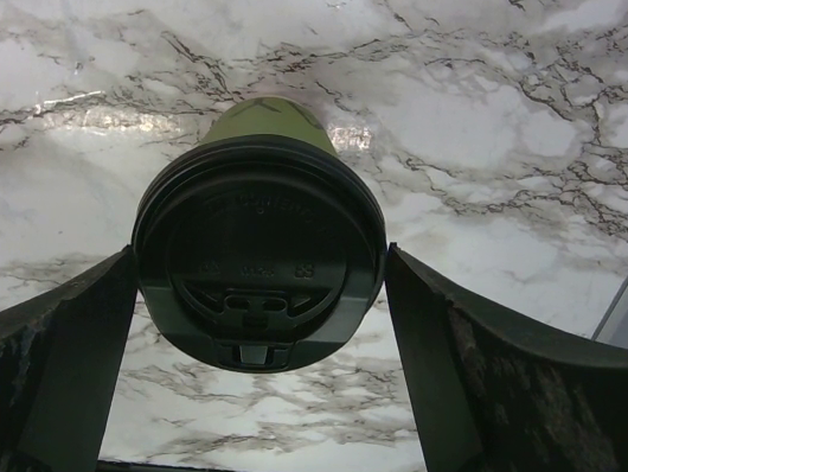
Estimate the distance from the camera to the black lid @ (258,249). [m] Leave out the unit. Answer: 0.151
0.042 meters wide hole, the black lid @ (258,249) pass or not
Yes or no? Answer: No.
